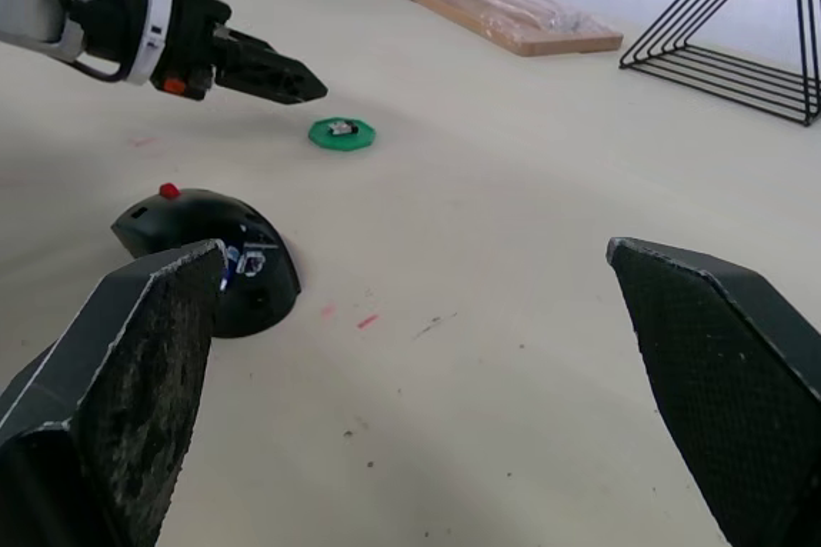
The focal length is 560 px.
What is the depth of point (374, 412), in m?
0.207
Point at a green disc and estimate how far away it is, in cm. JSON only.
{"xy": [337, 133], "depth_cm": 39.2}
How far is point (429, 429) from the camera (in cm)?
20.1
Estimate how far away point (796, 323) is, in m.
0.065
